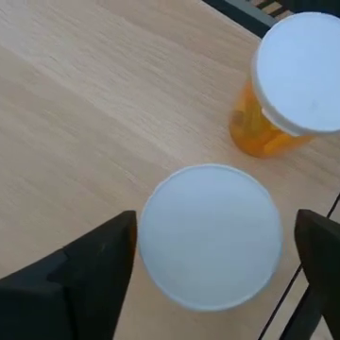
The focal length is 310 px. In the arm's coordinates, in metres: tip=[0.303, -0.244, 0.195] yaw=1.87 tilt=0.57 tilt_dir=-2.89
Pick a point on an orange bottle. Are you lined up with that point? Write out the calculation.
Orange bottle: pixel (208, 235)
Spot straight below the gripper: (217, 223)
Gap right in the image: about -0.006 m
Gap up in the image: about -0.005 m
Image right, in the arm's axes = (cos(yaw), sin(yaw)) = (cos(1.87), sin(1.87)) = (-0.295, 0.956)
Image up, in the arm's axes = (-sin(yaw), cos(yaw)) = (-0.956, -0.295)
Move = gap right * image right + gap up * image up = -0.006 * (-0.295, 0.956) + (-0.005) * (-0.956, -0.295) = (0.007, -0.004) m
Target = tip + move = (0.303, -0.244) + (0.007, -0.004) = (0.310, -0.248) m
Length of the move = sqrt(0.007^2 + (-0.004)^2) = 0.008 m
Lined up (within 0.02 m)? 0.008 < 0.02, so yes
